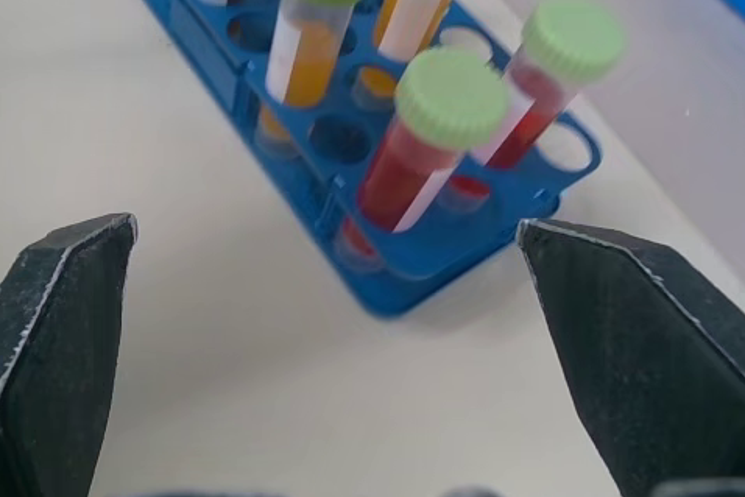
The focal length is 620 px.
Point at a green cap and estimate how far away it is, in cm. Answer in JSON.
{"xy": [451, 98], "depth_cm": 19.2}
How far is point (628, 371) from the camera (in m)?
0.075
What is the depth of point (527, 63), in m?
0.225
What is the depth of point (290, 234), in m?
0.285
